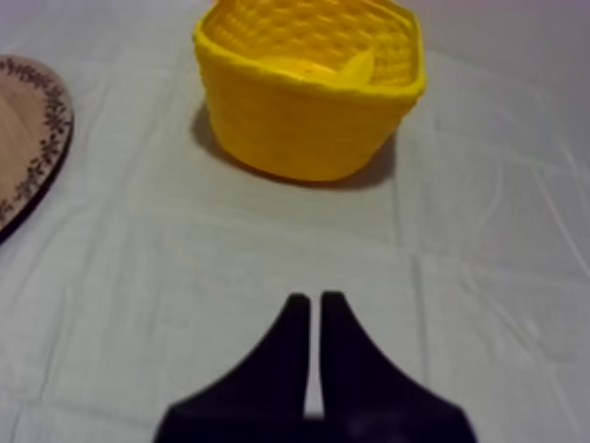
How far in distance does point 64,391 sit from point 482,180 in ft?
1.313

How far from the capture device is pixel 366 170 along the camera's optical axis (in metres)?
0.403

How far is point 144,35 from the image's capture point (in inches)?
19.70

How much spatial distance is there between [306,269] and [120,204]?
0.487 ft

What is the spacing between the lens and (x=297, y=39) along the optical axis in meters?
0.459

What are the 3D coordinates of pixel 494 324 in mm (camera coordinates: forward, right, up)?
(314, 148, -78)

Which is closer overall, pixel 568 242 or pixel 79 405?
pixel 79 405

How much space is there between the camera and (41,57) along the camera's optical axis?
0.443 meters

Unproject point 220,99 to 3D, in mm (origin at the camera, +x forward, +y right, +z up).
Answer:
(334, -57, 91)

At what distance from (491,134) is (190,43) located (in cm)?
36.7

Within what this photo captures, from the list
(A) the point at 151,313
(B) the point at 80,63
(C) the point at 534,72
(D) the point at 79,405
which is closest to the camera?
(D) the point at 79,405

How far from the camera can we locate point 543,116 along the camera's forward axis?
55.0 cm

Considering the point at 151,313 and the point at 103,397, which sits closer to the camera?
the point at 103,397

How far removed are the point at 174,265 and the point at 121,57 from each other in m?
0.287

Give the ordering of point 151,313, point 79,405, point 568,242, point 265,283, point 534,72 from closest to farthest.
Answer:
point 79,405
point 151,313
point 265,283
point 568,242
point 534,72

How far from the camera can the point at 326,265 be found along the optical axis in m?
0.326

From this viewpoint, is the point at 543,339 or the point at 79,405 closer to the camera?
the point at 79,405

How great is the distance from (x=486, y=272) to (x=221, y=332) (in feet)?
0.704

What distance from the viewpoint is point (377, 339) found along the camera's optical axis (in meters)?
0.292

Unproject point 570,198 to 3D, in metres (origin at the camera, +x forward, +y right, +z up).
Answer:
(0.438, 0.301, 0.026)

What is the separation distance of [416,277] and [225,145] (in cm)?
18.5

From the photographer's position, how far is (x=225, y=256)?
1.037 ft

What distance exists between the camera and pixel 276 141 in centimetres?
34.1
